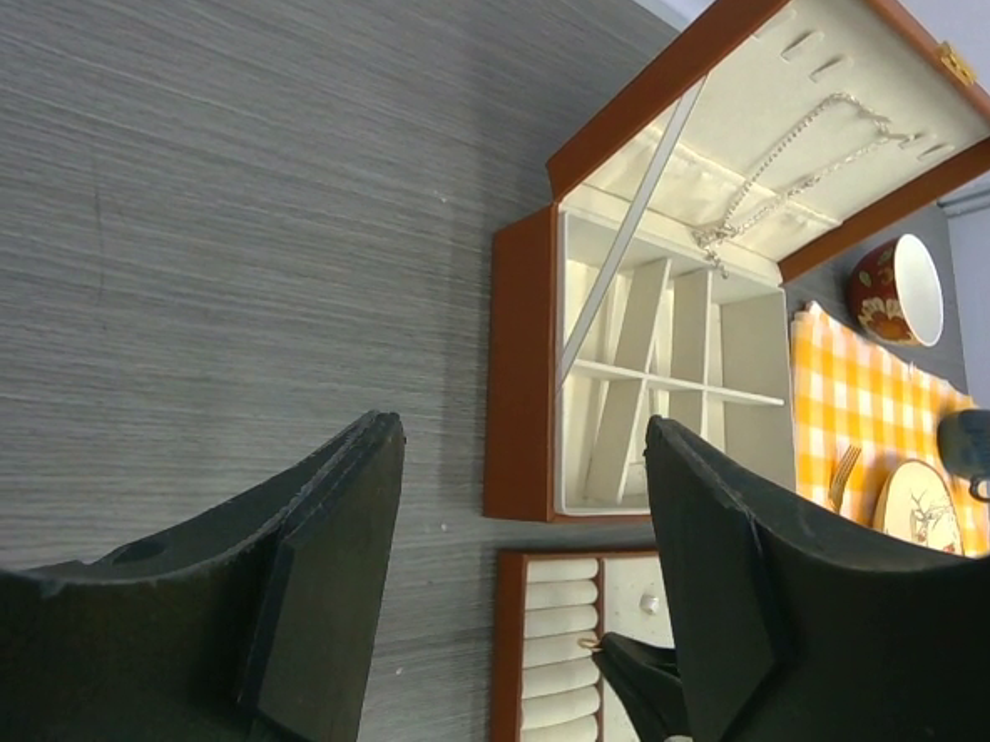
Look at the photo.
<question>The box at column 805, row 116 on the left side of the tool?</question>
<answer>No.</answer>
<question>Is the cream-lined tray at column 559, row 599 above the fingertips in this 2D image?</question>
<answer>No.</answer>
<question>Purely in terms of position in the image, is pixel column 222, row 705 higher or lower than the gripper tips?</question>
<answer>Lower.</answer>
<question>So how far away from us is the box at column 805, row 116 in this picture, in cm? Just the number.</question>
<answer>35.4</answer>
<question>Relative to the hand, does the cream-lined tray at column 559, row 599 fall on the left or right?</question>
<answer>right</answer>
